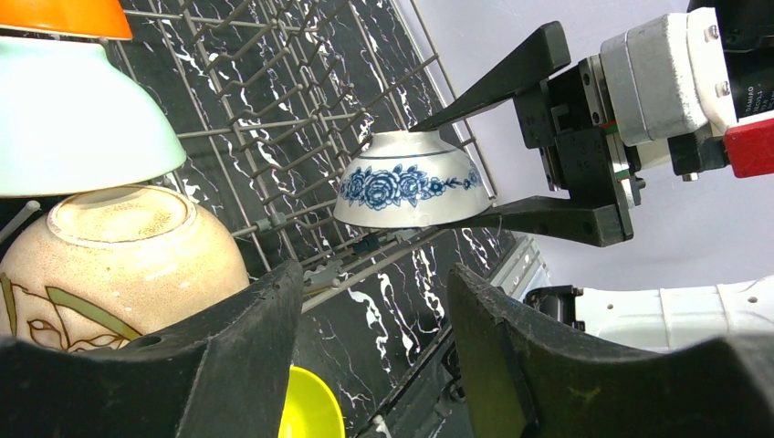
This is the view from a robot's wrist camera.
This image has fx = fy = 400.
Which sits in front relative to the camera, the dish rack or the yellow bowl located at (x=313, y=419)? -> yellow bowl
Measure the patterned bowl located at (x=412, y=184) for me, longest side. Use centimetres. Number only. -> 9.7
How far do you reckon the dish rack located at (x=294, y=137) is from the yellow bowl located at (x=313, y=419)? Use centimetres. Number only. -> 28.6
